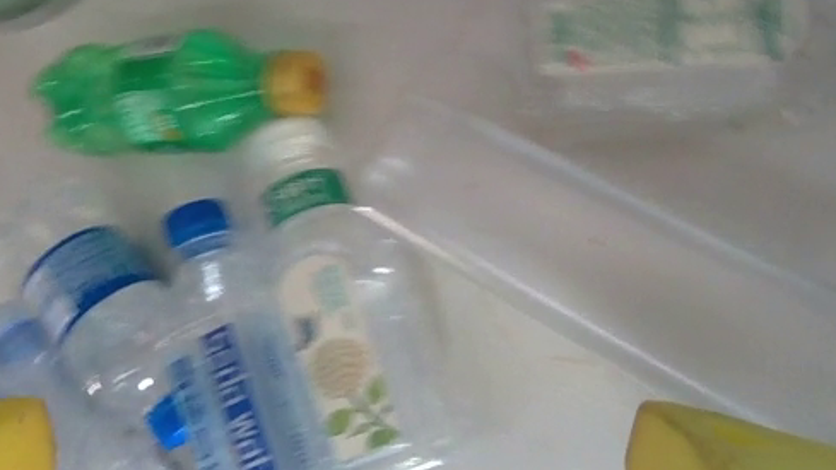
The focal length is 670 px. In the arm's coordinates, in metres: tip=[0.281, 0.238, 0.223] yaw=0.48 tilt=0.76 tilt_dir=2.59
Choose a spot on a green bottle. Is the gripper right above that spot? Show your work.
Green bottle: at (173, 91)
Going straight down, the gripper lands at: (557, 348)
Offset right in the picture ≈ -0.155 m
Offset up in the picture ≈ 0.114 m
Picture right, in the arm's axes = (cos(yaw), sin(yaw)) = (cos(0.48), sin(0.48)) = (0.887, 0.462)
Picture up, in the arm's axes = (-sin(yaw), cos(yaw)) = (-0.462, 0.887)
Move = offset right × picture right + offset up × picture up = -0.155 × (0.887, 0.462) + 0.114 × (-0.462, 0.887) = (-0.190, 0.030) m
New position = tip + move = (0.281, 0.238) + (-0.190, 0.030) = (0.091, 0.268) m
Distance to move = √((-0.190)² + 0.030²) = 0.192 m
Lined up (within 0.02 m)? 0.192 ≥ 0.02, so no
